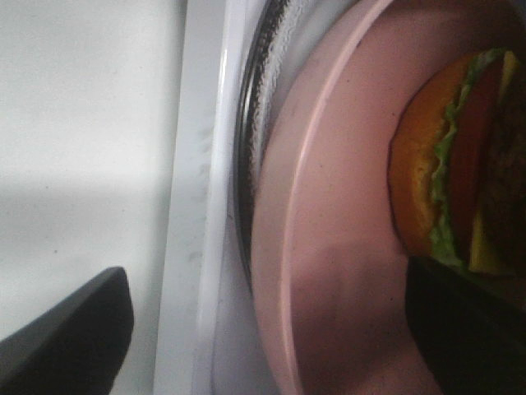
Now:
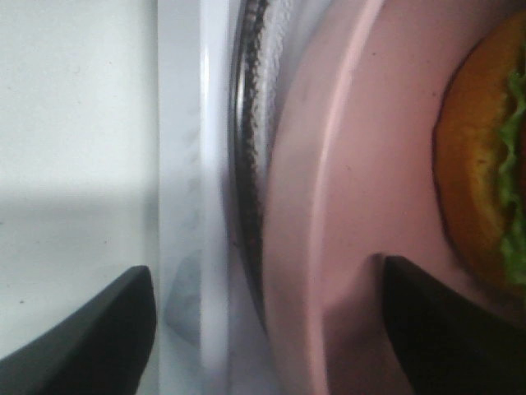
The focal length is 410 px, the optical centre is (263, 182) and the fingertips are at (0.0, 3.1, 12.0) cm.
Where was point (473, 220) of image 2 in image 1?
[412, 213]
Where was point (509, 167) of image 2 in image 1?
[439, 174]
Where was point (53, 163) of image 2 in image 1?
[89, 147]
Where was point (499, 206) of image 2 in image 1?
[430, 204]
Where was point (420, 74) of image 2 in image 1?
[381, 99]
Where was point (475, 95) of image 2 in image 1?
[422, 119]
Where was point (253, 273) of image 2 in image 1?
[243, 237]
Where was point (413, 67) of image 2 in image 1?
[378, 92]
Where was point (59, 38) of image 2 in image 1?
[104, 44]
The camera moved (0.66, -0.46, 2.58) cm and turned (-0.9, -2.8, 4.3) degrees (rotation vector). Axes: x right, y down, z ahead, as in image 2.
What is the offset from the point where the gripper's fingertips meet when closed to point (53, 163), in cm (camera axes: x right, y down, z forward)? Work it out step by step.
Match in image 1: (89, 147)
Lens distortion: small
Corrected for the turn = (89, 147) rotated by (0.9, 2.8, -4.3) degrees = (110, 153)
Disparity in x = 110 - 53 = 57 px
Pixels from centre = 110 - 263 = -153 px
Depth = (focal length * move right - pixels from centre * move ahead) / disparity = (410 * 0.66 - (-153) * 2.58) / 57 = (270.6 - (-394.74)) / 57 = 665.34 / 57 = 11.7 cm
Right of the camera = (x - centre x) * depth / focal length = (53 - 263) * 11.7 / 410 = -6.0 cm
Down from the camera = (y - centre y) * depth / focal length = (163 - 182) * 11.7 / 410 = -0.5 cm
Offset = (right, down, depth) - fingertips = (-6.0, -0.5, 11.7) - (0.0, 3.1, 12.0) = (-6.0, -3.6, -0.3) cm
Would closing now pinch that exact spot? no
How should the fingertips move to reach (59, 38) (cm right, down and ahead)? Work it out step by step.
Match in image 1: (104, 44)
Lens distortion: small
Corrected for the turn = (104, 44) rotated by (0.9, 2.8, -4.3) degrees = (116, 51)
Disparity in x = 116 - 59 = 57 px
Pixels from centre = 116 - 263 = -147 px
Depth = (focal length * move right - pixels from centre * move ahead) / disparity = (410 * 0.66 - (-147) * 2.58) / 57 = (270.6 - (-379.26)) / 57 = 649.86 / 57 = 11.4 cm
Right of the camera = (x - centre x) * depth / focal length = (59 - 263) * 11.4 / 410 = -5.7 cm
Down from the camera = (y - centre y) * depth / focal length = (38 - 182) * 11.4 / 410 = -4.0 cm
Offset = (right, down, depth) - fingertips = (-5.7, -4.0, 11.4) - (0.0, 3.1, 12.0) = (-5.7, -7.1, -0.6) cm
Would closing now pinch that exact spot? no
